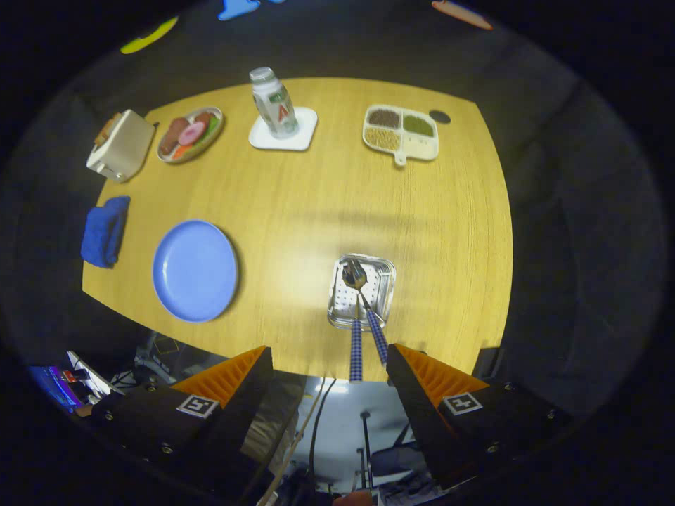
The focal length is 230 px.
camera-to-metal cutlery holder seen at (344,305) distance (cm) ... 34
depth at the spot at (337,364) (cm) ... 33
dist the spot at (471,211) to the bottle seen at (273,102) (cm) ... 40
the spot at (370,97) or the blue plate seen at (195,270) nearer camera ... blue plate seen at (195,270)
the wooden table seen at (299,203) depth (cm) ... 37
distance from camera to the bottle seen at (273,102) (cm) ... 29
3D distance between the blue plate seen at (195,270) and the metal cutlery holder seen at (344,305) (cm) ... 27
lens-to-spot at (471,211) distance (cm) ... 36
